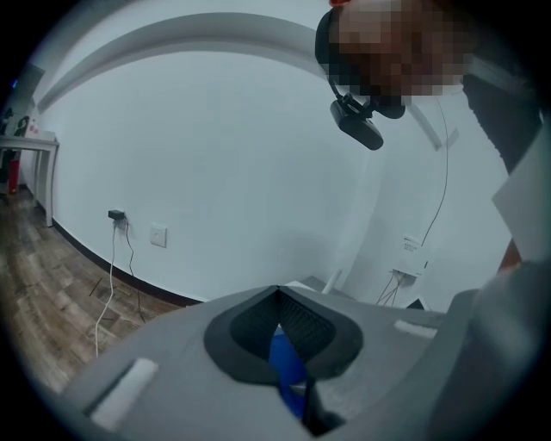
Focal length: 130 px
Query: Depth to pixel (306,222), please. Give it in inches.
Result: 21.9 in
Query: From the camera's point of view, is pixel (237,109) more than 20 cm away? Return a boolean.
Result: true
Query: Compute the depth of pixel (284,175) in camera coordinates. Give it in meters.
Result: 0.502 m
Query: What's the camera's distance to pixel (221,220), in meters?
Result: 0.490 m
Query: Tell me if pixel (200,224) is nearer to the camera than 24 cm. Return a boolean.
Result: false
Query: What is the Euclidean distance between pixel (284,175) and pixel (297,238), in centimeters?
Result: 27.1 cm
